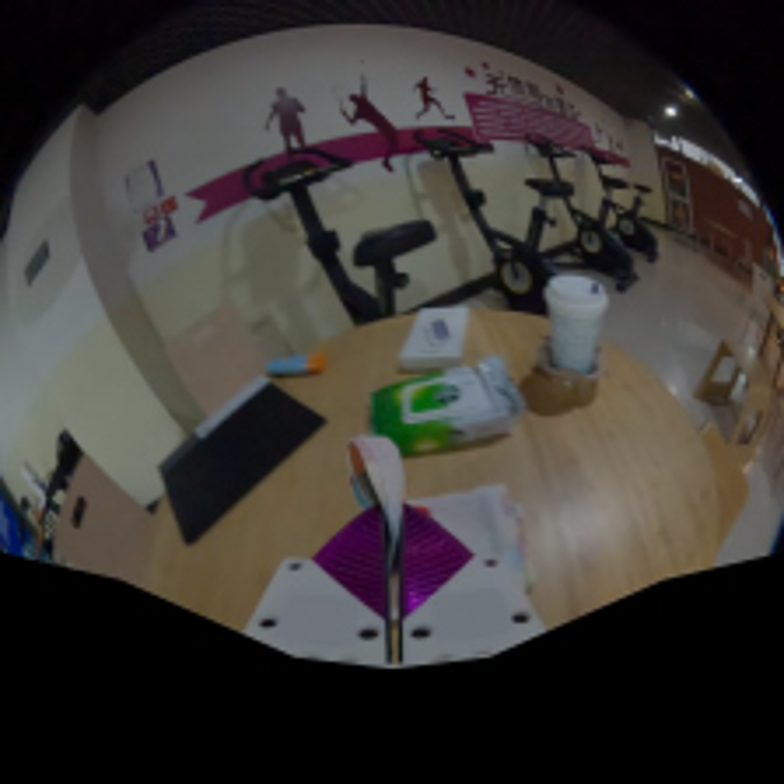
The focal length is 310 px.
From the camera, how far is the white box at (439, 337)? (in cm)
57.0 centimeters.
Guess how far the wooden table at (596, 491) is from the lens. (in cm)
28.7 centimeters.
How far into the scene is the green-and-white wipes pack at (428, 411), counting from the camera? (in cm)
41.1 centimeters.
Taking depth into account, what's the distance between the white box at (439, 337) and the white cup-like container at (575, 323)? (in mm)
272 millimeters.
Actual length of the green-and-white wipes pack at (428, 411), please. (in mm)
204 millimeters.
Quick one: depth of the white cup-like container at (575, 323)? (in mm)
346 millimeters.
